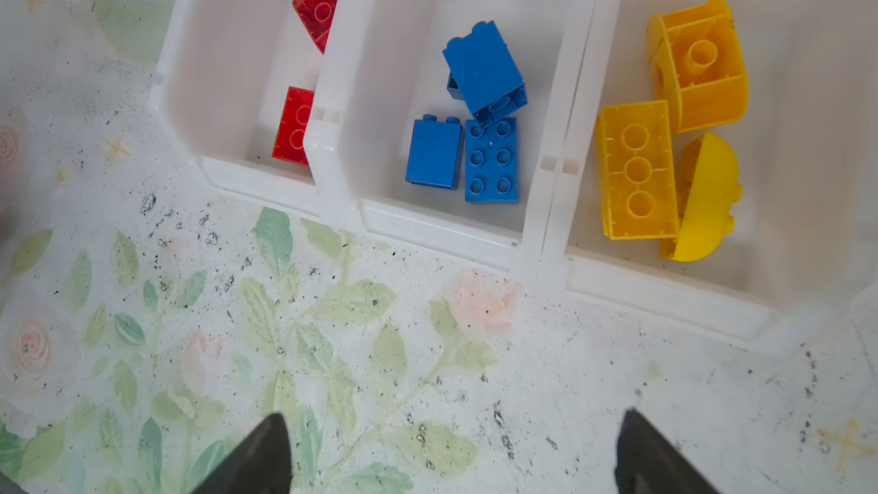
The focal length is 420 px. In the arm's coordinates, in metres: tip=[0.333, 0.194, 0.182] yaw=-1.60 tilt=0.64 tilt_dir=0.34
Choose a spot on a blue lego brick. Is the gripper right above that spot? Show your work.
Blue lego brick: pixel (491, 146)
Spot straight below the gripper: (526, 315)
Offset right in the picture ≈ -0.018 m
Offset up in the picture ≈ 0.096 m
Picture right, in the arm's axes = (cos(yaw), sin(yaw)) = (cos(-1.60), sin(-1.60)) = (-0.029, -1.000)
Picture up, in the arm's axes = (-sin(yaw), cos(yaw)) = (1.000, -0.029)
Move = offset right * picture right + offset up * picture up = -0.018 * (-0.029, -1.000) + 0.096 * (1.000, -0.029) = (0.097, 0.015) m
Goal = tip + move = (0.333, 0.194) + (0.097, 0.015) = (0.430, 0.209) m
Length of the move = sqrt(0.097^2 + 0.015^2) = 0.098 m
Lined up (within 0.02 m)? 0.098 >= 0.02, so no
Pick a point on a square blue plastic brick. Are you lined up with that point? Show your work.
Square blue plastic brick: pixel (478, 58)
Spot straight below the gripper: (526, 315)
Offset right in the picture ≈ -0.018 m
Offset up in the picture ≈ 0.133 m
Picture right, in the arm's axes = (cos(yaw), sin(yaw)) = (cos(-1.60), sin(-1.60)) = (-0.029, -1.000)
Picture up, in the arm's axes = (-sin(yaw), cos(yaw)) = (1.000, -0.029)
Move = offset right * picture right + offset up * picture up = -0.018 * (-0.029, -1.000) + 0.133 * (1.000, -0.029) = (0.134, 0.014) m
Goal = tip + move = (0.333, 0.194) + (0.134, 0.014) = (0.467, 0.208) m
Length of the move = sqrt(0.134^2 + 0.014^2) = 0.135 m
Lined up (within 0.02 m)? 0.135 >= 0.02, so no
